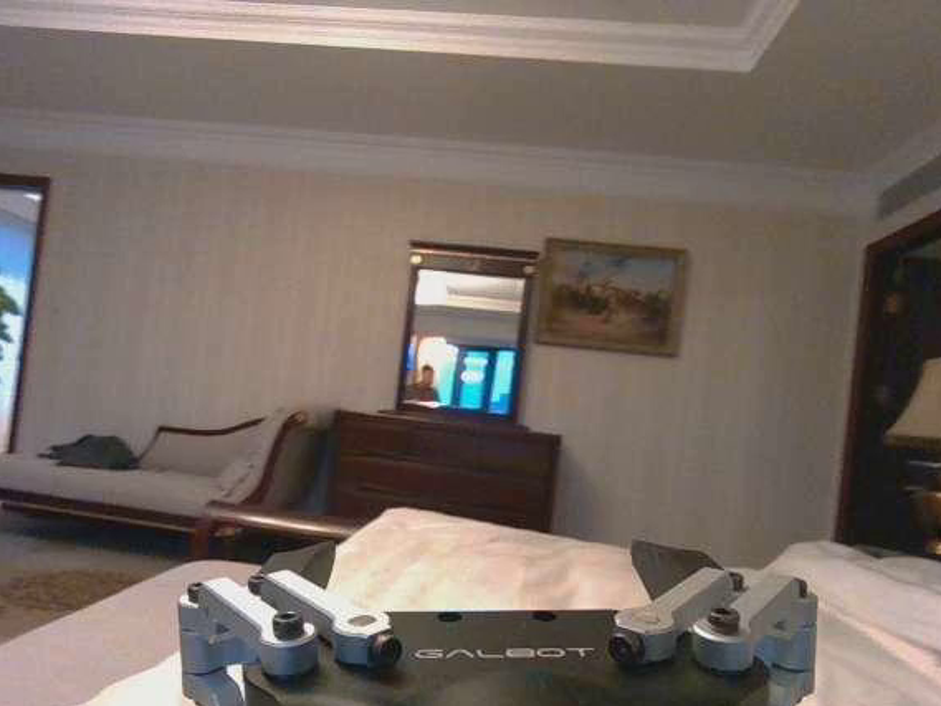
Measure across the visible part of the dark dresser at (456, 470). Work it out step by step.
Physical size ≈ 109.1 cm
Endpoints: (334, 463), (554, 477)
Apparent size = √((554 - 334)² + (477 - 463)²) = 220 px
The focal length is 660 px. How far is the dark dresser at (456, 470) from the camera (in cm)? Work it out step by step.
Depth = focal length × physical size / apparent size = 660 × 109.1 / 220 = 327.3 cm
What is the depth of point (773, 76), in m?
2.730
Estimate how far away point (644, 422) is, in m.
3.626
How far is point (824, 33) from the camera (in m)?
2.414
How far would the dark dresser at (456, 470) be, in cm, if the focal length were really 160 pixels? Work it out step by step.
Depth = focal length × physical size / apparent size = 160 × 109.1 / 220 = 79.3 cm
